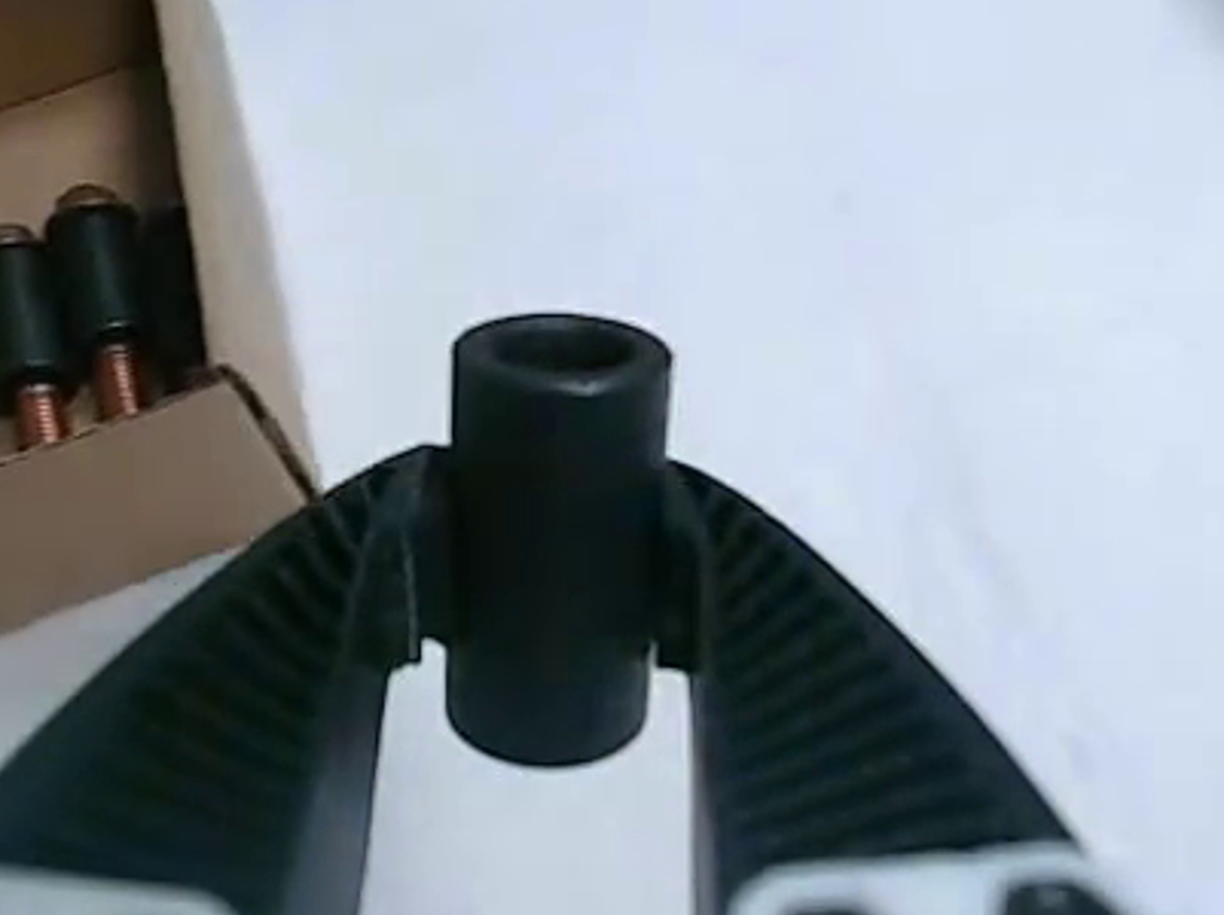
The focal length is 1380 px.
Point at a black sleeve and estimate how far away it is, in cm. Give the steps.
Pixel: (560, 401)
Edges: (536, 314), (569, 767)
Span in the image = sqrt((569 - 536)^2 + (767 - 314)^2) = 454 px
Physical span: about 4.4 cm
Depth = focal length * physical span / span in the image = 1380 * 4.4 / 454 = 13.4 cm
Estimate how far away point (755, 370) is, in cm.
27.0
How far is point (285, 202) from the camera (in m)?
0.316
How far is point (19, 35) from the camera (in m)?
0.334
